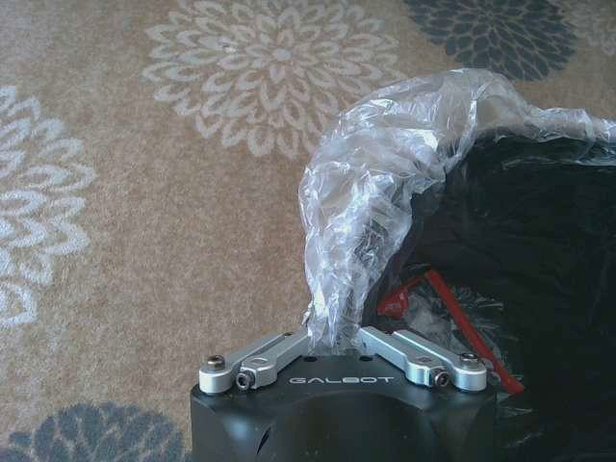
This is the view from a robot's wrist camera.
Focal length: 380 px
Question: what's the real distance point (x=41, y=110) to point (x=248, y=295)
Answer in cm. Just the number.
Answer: 40.9

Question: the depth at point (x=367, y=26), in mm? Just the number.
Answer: 729

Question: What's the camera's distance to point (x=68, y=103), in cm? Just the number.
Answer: 55.5

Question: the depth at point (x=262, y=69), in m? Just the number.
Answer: 0.642

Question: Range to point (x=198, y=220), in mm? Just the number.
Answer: 508

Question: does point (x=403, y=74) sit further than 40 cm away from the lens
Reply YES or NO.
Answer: YES

